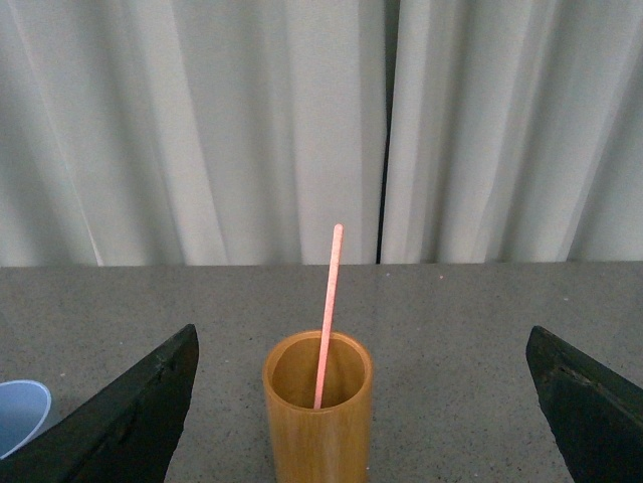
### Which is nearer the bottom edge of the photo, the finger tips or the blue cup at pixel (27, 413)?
the blue cup at pixel (27, 413)

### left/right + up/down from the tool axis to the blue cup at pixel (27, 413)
10.0 inches to the left / 8.5 inches down

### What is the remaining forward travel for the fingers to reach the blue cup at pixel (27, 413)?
5.5 inches

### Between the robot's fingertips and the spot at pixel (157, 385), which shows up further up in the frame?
the robot's fingertips

